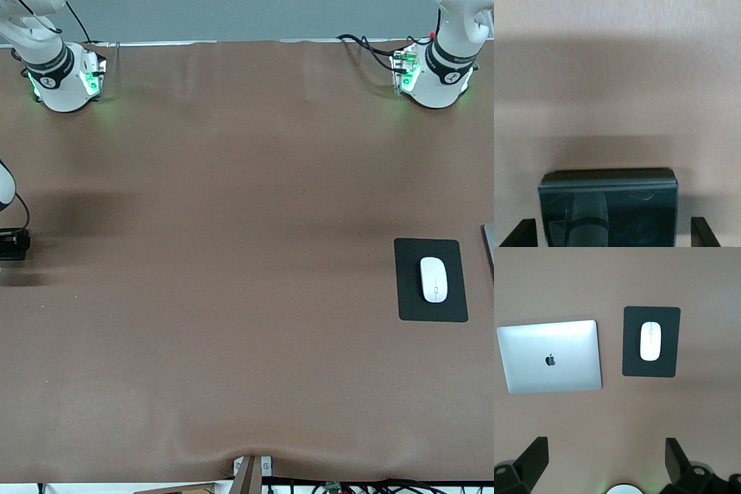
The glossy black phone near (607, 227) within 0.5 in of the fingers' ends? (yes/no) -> no
